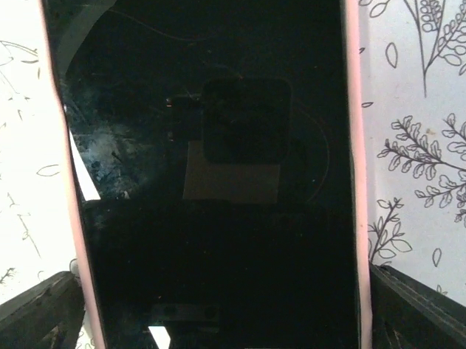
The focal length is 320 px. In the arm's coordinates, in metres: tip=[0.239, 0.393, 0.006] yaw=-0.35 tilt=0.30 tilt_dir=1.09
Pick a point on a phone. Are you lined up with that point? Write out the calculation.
Phone: at (215, 179)
Going straight down, the gripper lands at: (225, 287)
Gap right in the image ≈ -0.003 m
Gap up in the image ≈ 0.033 m
Image right, in the arm's axes = (cos(yaw), sin(yaw)) = (cos(-0.35), sin(-0.35)) = (0.939, -0.343)
Image up, in the arm's axes = (-sin(yaw), cos(yaw)) = (0.343, 0.939)
Move = gap right × image right + gap up × image up = -0.003 × (0.939, -0.343) + 0.033 × (0.343, 0.939) = (0.009, 0.032) m
New position = tip + move = (0.239, 0.393) + (0.009, 0.032) = (0.248, 0.425) m
Distance to move = √(0.009² + 0.032²) = 0.033 m
Lined up (within 0.02 m)? 0.033 ≥ 0.02, so no
